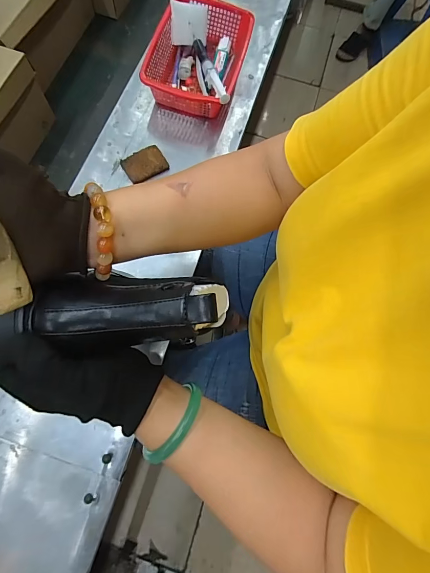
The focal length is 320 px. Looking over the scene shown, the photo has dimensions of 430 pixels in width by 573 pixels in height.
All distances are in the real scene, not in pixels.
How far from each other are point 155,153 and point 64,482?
469 mm

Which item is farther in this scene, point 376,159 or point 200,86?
point 200,86

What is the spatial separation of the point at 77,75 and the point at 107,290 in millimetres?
531

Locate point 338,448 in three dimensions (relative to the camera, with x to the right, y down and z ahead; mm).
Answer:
(69, 87, 198)

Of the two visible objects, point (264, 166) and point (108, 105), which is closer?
point (264, 166)

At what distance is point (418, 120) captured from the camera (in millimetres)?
173

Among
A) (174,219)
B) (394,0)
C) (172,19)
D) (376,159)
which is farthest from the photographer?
(394,0)

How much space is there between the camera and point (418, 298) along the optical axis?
0.588ft

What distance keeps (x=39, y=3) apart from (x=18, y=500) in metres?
0.752

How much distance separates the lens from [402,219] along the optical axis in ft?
0.606

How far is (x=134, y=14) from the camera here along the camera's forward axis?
0.595 meters

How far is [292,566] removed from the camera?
0.877ft

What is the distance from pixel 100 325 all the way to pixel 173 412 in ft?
0.326

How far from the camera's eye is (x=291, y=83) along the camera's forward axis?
1.475 m

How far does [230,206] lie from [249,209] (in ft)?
0.066

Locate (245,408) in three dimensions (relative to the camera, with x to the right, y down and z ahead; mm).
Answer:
(40, 155, 465)

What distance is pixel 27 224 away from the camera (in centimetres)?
20.1

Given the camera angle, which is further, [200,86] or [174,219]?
[200,86]

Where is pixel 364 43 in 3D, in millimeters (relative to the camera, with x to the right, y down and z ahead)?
(792, -1310, 1572)

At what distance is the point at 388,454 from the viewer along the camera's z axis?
0.578ft

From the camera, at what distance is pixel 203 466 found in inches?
10.41

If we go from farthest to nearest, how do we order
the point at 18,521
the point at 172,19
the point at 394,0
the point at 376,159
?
the point at 394,0, the point at 172,19, the point at 18,521, the point at 376,159

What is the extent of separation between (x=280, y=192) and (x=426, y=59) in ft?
0.457
